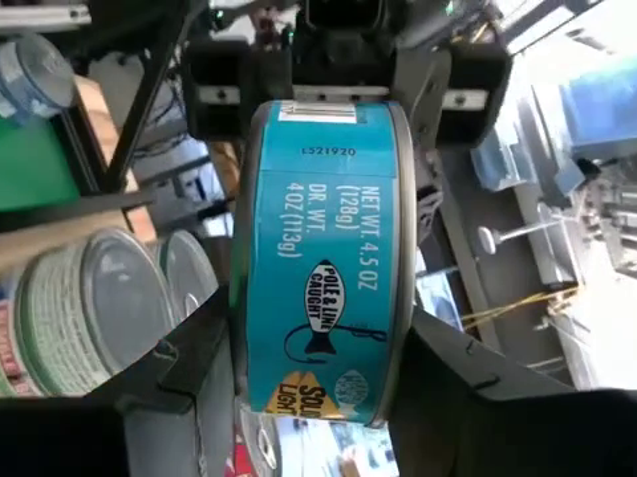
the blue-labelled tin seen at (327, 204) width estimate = 34 millimetres
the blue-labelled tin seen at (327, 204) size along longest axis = 67 millimetres
